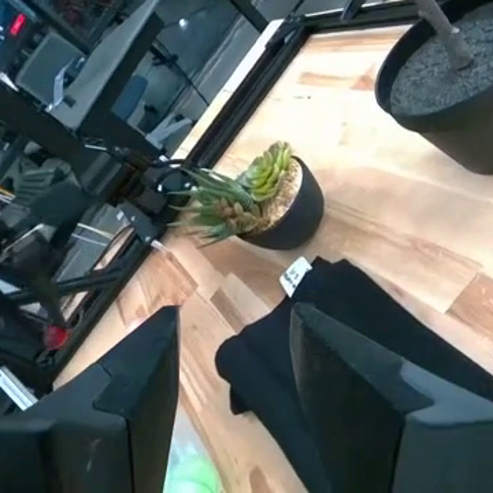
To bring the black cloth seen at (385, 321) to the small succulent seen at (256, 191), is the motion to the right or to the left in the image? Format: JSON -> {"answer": "left"}
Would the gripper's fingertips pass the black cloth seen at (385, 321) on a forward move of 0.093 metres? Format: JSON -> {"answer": false}
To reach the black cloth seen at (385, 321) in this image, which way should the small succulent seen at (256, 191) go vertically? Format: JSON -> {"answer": "down"}
